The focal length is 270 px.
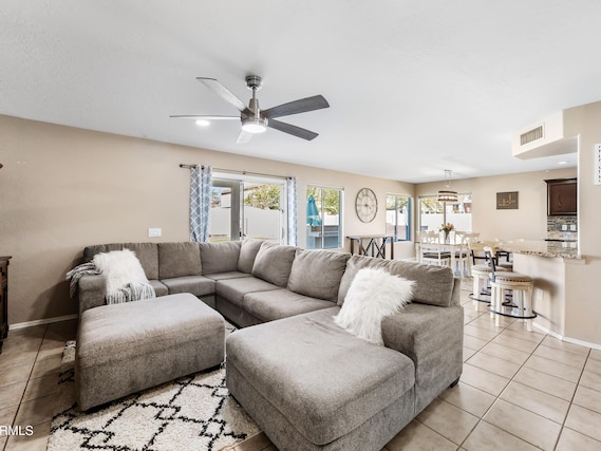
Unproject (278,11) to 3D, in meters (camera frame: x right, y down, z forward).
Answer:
(-0.13, -1.24, 1.57)

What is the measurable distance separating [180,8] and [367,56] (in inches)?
49.8

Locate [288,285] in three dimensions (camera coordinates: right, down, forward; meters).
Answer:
(-0.13, 0.67, 3.06)

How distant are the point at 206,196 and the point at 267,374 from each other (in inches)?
138

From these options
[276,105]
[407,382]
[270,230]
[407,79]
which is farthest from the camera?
[270,230]

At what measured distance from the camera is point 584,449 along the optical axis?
1.52 metres

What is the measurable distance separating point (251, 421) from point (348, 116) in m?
3.02

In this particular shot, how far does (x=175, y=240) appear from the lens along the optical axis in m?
4.23

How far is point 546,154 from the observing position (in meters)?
3.73

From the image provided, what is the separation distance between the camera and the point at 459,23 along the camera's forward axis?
1.69 metres

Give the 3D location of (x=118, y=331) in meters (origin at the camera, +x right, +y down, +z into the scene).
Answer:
(-1.27, 0.74, 1.88)

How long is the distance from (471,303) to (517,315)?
0.62 meters

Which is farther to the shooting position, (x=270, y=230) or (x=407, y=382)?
(x=270, y=230)

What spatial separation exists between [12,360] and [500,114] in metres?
5.40

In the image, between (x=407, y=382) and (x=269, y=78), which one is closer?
(x=407, y=382)

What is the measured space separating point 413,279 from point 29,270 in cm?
418

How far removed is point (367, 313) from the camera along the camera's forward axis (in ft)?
6.11

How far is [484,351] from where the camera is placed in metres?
2.67

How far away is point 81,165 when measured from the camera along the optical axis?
3.46 meters

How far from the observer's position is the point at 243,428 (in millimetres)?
1620

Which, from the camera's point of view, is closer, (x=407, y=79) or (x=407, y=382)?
(x=407, y=382)

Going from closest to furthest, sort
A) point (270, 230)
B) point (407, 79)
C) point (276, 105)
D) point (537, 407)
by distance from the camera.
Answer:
point (537, 407), point (407, 79), point (276, 105), point (270, 230)

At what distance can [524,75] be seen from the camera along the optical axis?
7.53 feet
